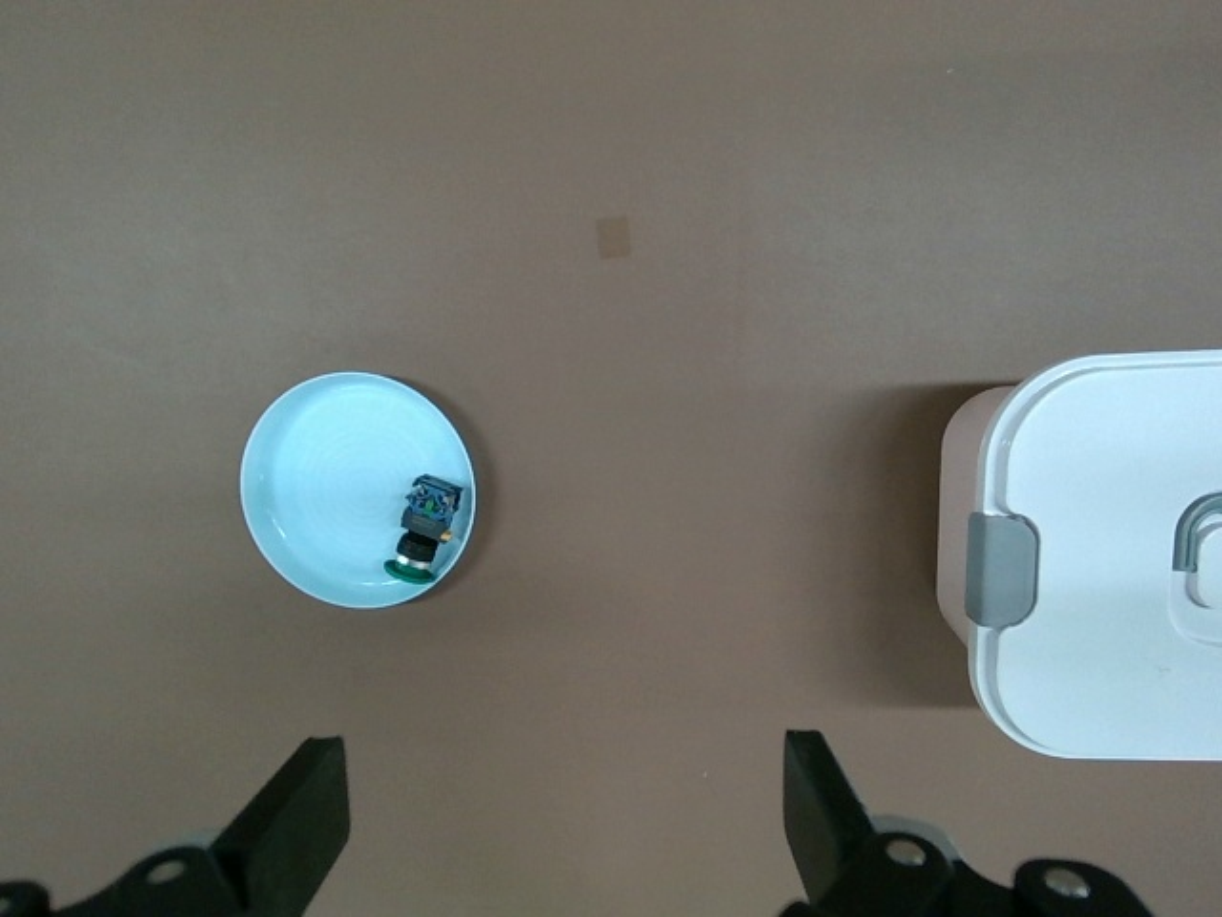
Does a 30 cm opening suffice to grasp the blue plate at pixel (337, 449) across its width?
yes
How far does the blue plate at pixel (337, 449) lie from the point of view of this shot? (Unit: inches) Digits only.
22.9
